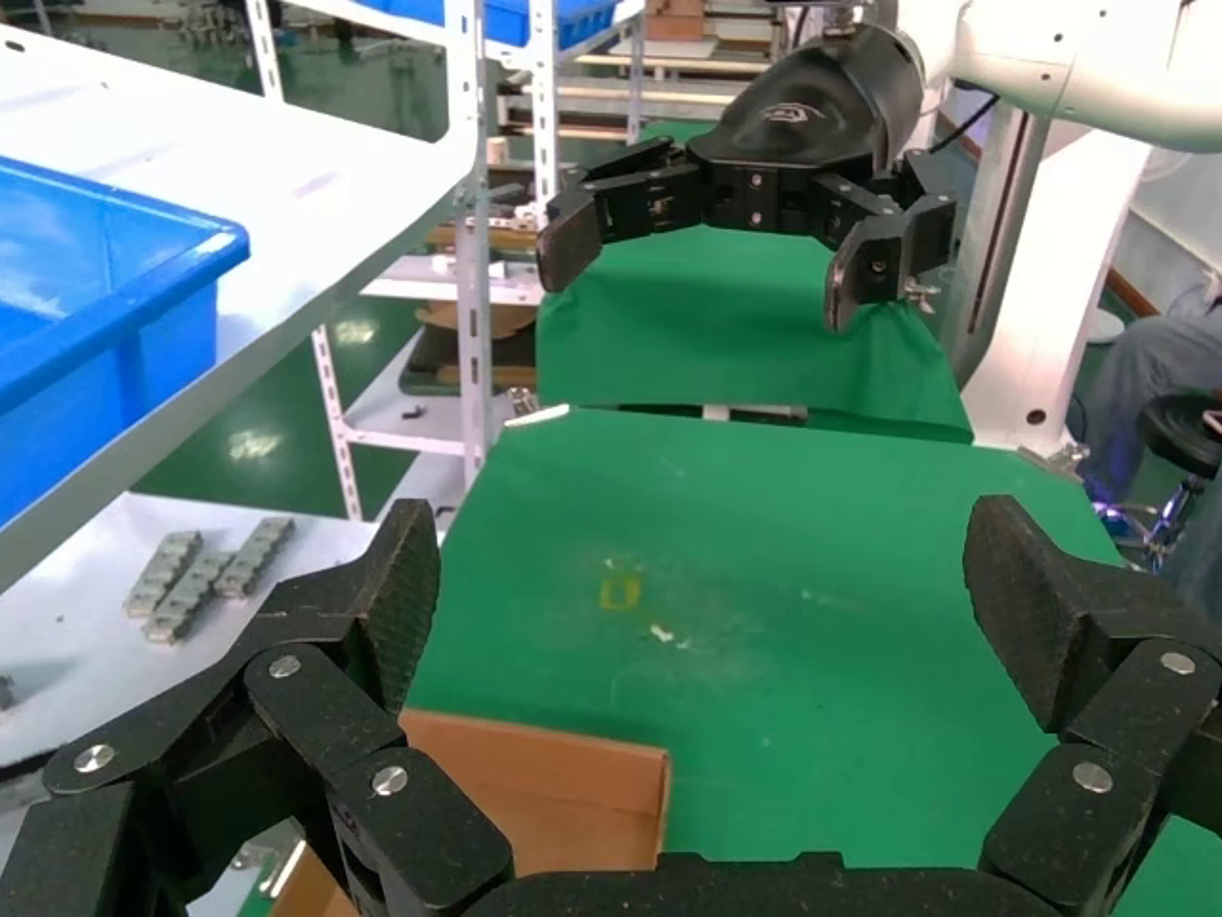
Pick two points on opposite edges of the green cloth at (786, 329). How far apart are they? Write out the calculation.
Real span ≈ 63.7 cm
Opposite edges: (542, 307), (936, 344)
Span in pixels = sqrt((936 - 542)^2 + (344 - 307)^2) = 396 px
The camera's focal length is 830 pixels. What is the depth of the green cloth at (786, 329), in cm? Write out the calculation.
Depth = focal length * real span / span in pixels = 830 * 63.7 / 396 = 133.5 cm
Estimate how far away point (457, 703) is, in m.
0.57
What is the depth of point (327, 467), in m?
2.25
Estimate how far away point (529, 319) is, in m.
1.76
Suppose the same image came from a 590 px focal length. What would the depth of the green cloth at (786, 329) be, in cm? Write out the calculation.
Depth = focal length * real span / span in pixels = 590 * 63.7 / 396 = 94.9 cm
